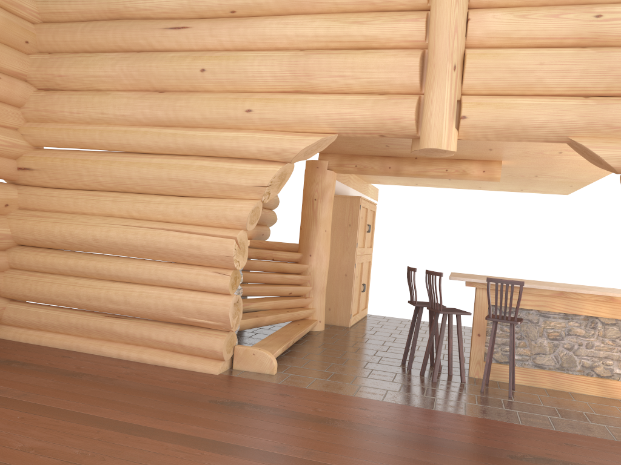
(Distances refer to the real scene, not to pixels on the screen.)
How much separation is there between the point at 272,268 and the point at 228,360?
9.61ft

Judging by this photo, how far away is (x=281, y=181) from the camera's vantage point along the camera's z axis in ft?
20.5

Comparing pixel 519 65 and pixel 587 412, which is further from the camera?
pixel 587 412

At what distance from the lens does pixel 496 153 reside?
307 inches

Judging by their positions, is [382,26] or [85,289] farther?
[85,289]

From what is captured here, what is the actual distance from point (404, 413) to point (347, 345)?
3.01 meters

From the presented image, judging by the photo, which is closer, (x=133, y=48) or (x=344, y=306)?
(x=133, y=48)

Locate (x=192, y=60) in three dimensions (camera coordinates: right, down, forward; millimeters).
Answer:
(-1354, -1981, 6175)

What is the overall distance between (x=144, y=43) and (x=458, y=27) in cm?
366

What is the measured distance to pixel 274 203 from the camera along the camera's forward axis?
10.6m

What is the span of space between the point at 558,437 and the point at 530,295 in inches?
84.9

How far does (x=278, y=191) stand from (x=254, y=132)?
0.77m

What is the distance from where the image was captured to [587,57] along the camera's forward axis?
5035 mm

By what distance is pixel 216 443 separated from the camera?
4084mm

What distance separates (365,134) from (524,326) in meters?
3.21

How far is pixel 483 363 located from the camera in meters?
6.81

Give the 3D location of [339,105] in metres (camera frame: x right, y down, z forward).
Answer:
(0.31, -1.34, 5.68)

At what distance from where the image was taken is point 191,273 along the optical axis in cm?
613

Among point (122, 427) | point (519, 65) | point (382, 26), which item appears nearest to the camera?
point (122, 427)

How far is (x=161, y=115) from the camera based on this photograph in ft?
20.6

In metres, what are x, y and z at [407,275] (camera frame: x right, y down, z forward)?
(1.31, 0.58, 7.21)

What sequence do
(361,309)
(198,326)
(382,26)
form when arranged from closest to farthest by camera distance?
1. (382,26)
2. (198,326)
3. (361,309)

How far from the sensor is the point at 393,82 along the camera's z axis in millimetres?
5586
